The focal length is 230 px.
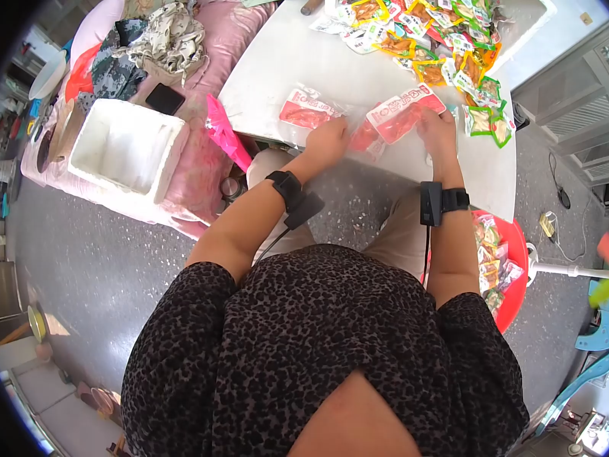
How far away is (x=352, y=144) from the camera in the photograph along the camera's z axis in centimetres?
43.4

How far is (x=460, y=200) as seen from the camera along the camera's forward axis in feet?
1.009

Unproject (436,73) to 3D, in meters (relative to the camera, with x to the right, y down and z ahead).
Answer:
(0.326, -0.401, 0.426)

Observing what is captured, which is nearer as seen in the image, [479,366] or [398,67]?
[479,366]

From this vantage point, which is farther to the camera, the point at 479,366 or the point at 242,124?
the point at 242,124

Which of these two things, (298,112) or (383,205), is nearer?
(298,112)

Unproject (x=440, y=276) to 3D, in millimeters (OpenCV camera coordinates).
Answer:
(211, 75, 315)

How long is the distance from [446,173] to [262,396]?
1.266 feet

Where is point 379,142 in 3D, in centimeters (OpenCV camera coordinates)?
(14.9, -17.4, 43.1)

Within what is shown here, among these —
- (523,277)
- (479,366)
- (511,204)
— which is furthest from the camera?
(523,277)

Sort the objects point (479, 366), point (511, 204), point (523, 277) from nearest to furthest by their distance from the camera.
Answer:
1. point (479, 366)
2. point (511, 204)
3. point (523, 277)

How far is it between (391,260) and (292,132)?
1.126 feet

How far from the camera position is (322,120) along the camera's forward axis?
1.420ft

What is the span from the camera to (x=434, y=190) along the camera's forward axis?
30.7cm

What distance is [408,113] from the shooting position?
356 mm

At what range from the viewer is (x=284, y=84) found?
1.520 ft

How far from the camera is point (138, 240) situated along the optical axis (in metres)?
0.936

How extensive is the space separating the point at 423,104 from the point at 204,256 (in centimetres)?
43.2

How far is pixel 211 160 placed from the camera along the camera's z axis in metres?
0.608

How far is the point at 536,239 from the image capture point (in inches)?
33.66

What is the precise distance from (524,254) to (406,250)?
0.805 meters

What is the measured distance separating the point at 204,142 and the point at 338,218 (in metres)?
0.568

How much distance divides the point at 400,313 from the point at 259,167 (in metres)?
0.393
